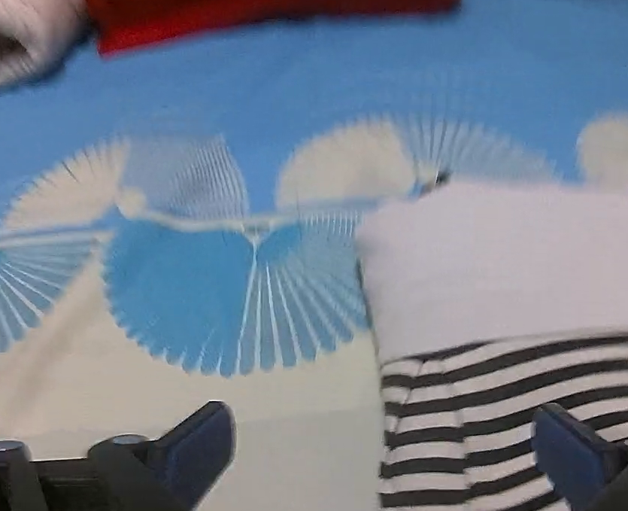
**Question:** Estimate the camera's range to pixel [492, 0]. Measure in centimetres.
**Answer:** 84.7 centimetres

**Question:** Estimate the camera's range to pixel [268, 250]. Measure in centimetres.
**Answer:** 46.2 centimetres

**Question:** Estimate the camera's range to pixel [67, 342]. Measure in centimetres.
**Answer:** 40.5 centimetres

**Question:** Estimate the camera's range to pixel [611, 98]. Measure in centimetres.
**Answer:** 61.3 centimetres

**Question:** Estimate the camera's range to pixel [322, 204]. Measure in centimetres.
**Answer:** 49.8 centimetres

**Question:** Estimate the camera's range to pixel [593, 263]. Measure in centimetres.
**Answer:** 31.6 centimetres

